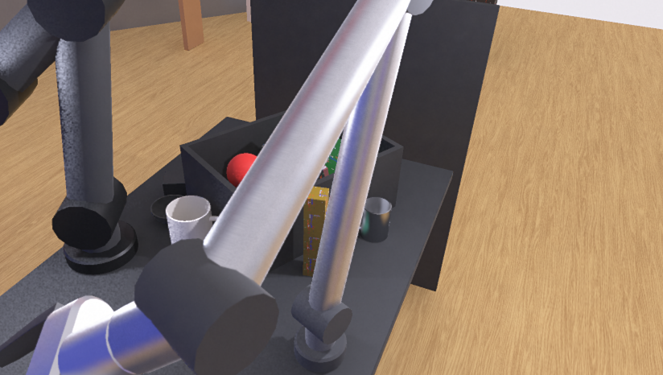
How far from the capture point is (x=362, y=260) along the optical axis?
112.7 cm

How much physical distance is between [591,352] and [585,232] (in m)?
0.668

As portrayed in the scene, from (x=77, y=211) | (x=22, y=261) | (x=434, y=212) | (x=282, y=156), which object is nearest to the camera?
(x=282, y=156)

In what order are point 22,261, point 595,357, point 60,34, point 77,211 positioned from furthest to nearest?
point 22,261, point 595,357, point 77,211, point 60,34

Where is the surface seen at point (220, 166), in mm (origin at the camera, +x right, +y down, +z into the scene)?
(-263, -49, 1245)

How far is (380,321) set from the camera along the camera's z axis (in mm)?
992

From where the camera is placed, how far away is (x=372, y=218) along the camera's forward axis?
44.72 inches

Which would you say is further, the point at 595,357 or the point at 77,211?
the point at 595,357

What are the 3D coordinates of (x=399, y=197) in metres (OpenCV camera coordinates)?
(0.171, 0.025, 1.320)

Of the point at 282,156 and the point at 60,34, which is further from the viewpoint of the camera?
the point at 60,34

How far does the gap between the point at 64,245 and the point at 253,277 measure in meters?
0.859

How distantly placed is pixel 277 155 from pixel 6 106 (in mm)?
641

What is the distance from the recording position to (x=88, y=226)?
99.9cm

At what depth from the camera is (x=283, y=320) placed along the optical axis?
984 millimetres

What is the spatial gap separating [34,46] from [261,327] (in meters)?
0.685

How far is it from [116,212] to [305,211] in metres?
0.381

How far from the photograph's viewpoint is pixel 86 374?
15.13 inches

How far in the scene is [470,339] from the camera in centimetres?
178.2

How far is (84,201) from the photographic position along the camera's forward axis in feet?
3.233

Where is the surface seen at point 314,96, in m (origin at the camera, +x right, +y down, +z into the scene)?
(-0.015, -0.081, 0.468)

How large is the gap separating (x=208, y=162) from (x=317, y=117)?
80.8 cm

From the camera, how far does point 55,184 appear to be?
2405 millimetres

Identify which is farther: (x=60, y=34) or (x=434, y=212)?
(x=434, y=212)
